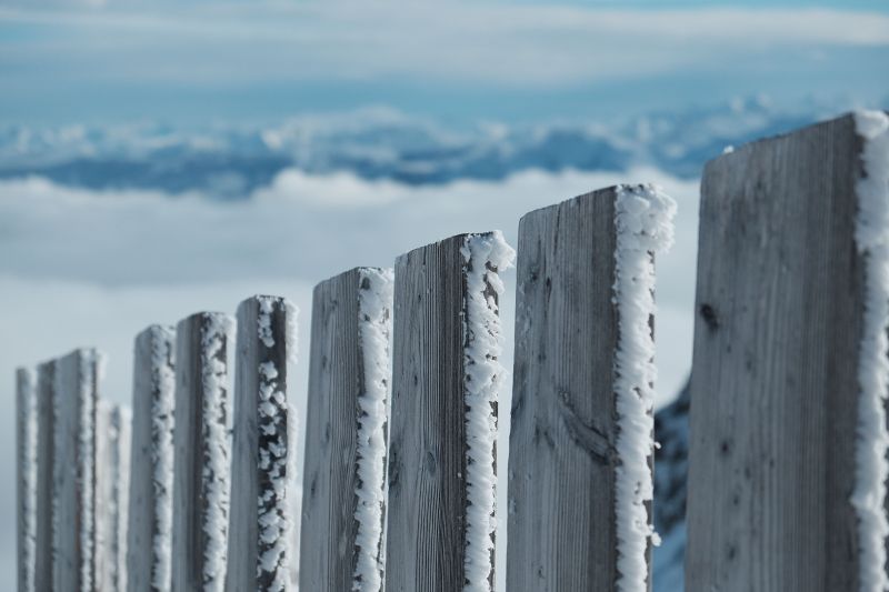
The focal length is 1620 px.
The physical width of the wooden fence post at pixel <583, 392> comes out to 0.12 m.
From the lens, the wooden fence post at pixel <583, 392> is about 1.41 m away.
